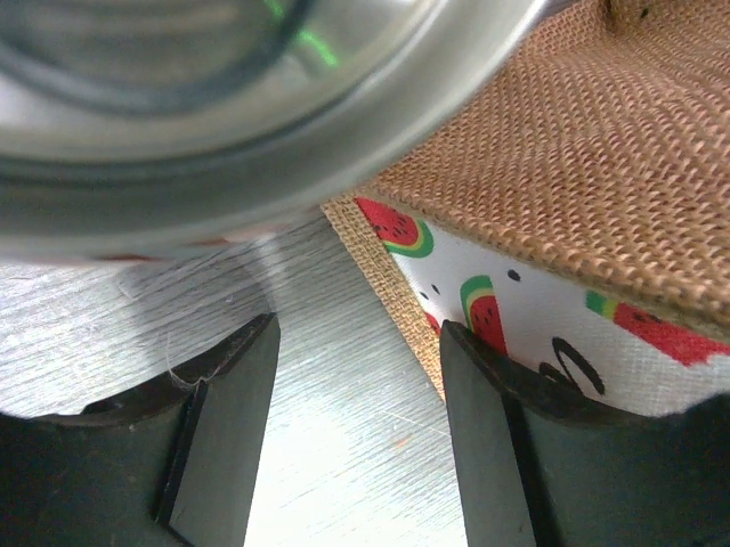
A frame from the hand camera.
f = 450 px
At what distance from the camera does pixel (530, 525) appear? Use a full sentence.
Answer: Relative to the camera, pixel (530, 525) sits at a depth of 7.4cm.
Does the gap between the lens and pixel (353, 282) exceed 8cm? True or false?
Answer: true
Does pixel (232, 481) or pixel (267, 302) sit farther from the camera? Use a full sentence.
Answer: For pixel (232, 481) versus pixel (267, 302), the deeper object is pixel (267, 302).
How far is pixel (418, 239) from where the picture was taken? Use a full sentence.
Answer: Pixel (418, 239) sits 13.2cm from the camera.
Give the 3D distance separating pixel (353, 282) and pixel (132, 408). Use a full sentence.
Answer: distance from pixel (353, 282) to pixel (132, 408) is roughly 9.7cm
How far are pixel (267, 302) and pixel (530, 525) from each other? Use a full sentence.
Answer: Between pixel (267, 302) and pixel (530, 525), the distance is 10.2cm.
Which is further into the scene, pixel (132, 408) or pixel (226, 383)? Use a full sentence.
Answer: Of the pair pixel (132, 408) and pixel (226, 383), the one farther out is pixel (226, 383).
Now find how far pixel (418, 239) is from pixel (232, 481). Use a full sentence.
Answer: A straight line from pixel (232, 481) to pixel (418, 239) would be 8.0cm long.
